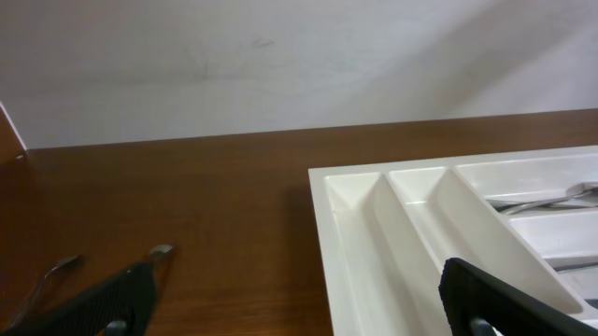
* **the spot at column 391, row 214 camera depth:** 344 mm
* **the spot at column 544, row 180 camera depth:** 388 mm
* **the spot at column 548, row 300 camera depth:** 232 mm
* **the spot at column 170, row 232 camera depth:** 366 mm
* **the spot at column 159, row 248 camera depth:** 334 mm
